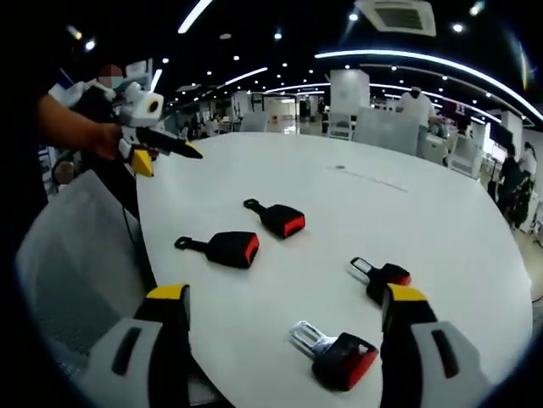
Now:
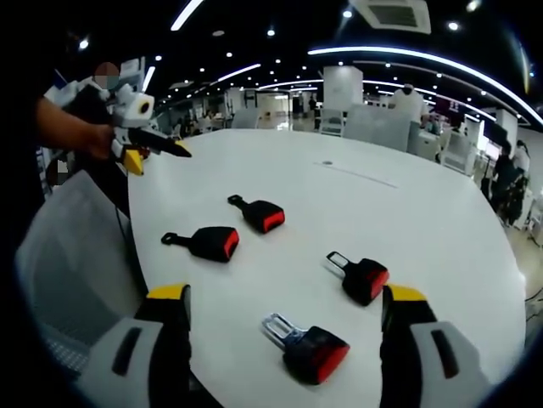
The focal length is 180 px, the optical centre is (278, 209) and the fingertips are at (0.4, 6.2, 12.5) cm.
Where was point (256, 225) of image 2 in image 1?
[276, 230]
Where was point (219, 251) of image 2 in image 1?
[239, 256]
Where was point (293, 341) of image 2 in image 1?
[322, 349]
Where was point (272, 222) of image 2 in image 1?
[293, 227]
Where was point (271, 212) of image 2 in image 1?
[291, 216]
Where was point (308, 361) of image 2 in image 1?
[339, 369]
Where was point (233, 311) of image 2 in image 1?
[257, 320]
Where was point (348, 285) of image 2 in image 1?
[372, 290]
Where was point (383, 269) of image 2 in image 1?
[405, 273]
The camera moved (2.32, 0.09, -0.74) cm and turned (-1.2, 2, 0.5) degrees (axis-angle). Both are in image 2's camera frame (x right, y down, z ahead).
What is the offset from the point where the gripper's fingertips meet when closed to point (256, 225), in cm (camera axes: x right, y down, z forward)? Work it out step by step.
In image 1: (276, 230)
Lens distortion: small
With the camera's turn undone = (276, 230) rotated by (1.2, -2, -0.5) degrees = (270, 226)
Parallax in x = 270 - 256 = 14 px
Pixels from centre = 270 - 278 = -8 px
Depth = (focal length * move right - pixels from centre * move ahead) / parallax = (180 * 2.32 - (-8) * (-0.74)) / 14 = (417.6 - 5.92) / 14 = 411.68 / 14 = 29.4 cm
Right of the camera = (x - centre x) * depth / focal length = (256 - 278) * 29.4 / 180 = -3.6 cm
Down from the camera = (y - centre y) * depth / focal length = (225 - 209) * 29.4 / 180 = 2.6 cm
From the fingertips = (right, down, depth) - fingertips = (-3.6, 2.6, 29.4) - (0.4, 6.2, 12.5) = (-4.0, -3.6, 16.9) cm
Between the fingers? no
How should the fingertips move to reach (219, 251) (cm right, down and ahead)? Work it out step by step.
In image 1: (239, 256)
Lens distortion: too large to triangulate
Depth by eye ~ 23.7 cm
Right of the camera ~ -8.2 cm
Down from the camera ~ 5.8 cm
From the fingertips = (right, down, depth) - fingertips = (-8.2, 5.8, 23.7) - (0.4, 6.2, 12.5) = (-8.6, -0.4, 11.2) cm
Between the fingers? no
